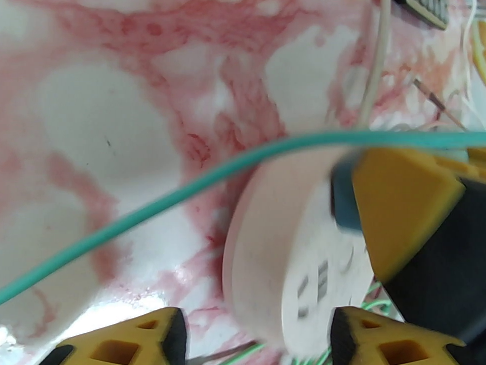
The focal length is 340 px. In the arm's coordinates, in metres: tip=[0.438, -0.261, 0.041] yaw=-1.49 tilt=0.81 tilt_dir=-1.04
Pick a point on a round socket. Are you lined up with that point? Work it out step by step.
Round socket: pixel (271, 249)
Going straight down, the gripper lands at: (174, 271)
Gap right in the image ≈ 0.021 m
Gap up in the image ≈ 0.013 m
Image right, in the arm's axes = (cos(yaw), sin(yaw)) = (cos(-1.49), sin(-1.49)) = (0.081, -0.997)
Image up, in the arm's axes = (-sin(yaw), cos(yaw)) = (0.997, 0.081)
Move = gap right * image right + gap up * image up = 0.021 * (0.081, -0.997) + 0.013 * (0.997, 0.081) = (0.015, -0.020) m
New position = tip + move = (0.438, -0.261) + (0.015, -0.020) = (0.453, -0.281) m
Distance to move = sqrt(0.015^2 + (-0.020)^2) = 0.025 m
Lined up (within 0.02 m)? 0.025 >= 0.02, so no
